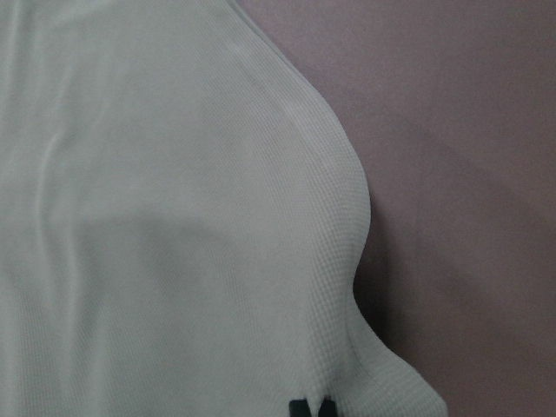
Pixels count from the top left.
The camera's distance to point 121,89 comes out to 32.8 cm.
Of point 148,243 and point 15,30, the one sitting further away is point 15,30.
Point 60,153 sits 33.0 cm from the camera.
Checking point 1,208 against point 135,256, the farther from the camera turns out to be point 1,208.
Point 150,29 is at a depth of 33.0 cm.
Point 135,256 and point 60,153 are 11.6 cm apart.
Point 121,89 lies at a distance from point 15,30 of about 16.3 cm.
